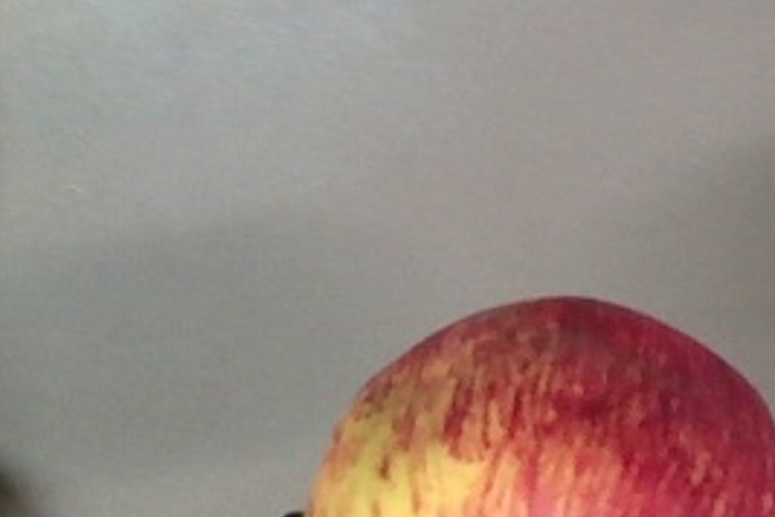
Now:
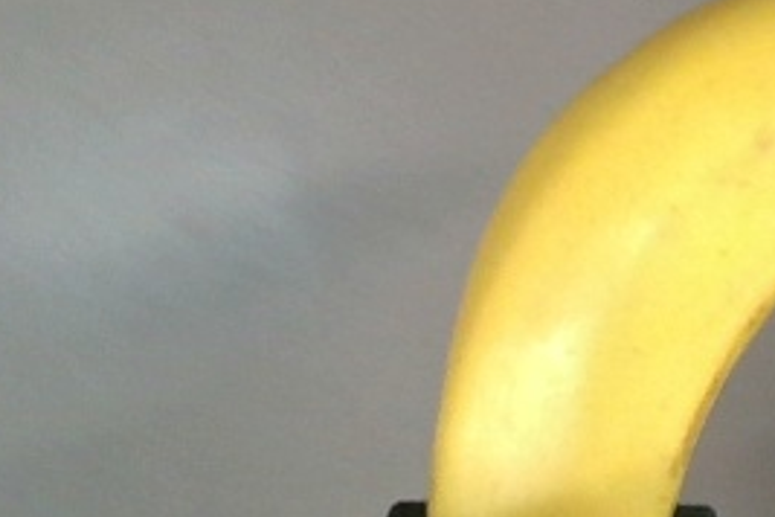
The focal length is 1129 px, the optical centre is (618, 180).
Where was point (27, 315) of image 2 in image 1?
out of view
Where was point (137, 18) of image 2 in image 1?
out of view
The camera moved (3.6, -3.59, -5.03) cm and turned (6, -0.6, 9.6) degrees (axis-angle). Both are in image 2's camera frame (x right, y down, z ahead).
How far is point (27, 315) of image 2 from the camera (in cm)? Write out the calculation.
Same point in image 1: out of view, so can't triangulate
Estimated depth ≈ 37.4 cm
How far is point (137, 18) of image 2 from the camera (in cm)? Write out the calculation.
Same point in image 1: out of view, so can't triangulate
Estimated depth ≈ 36.6 cm
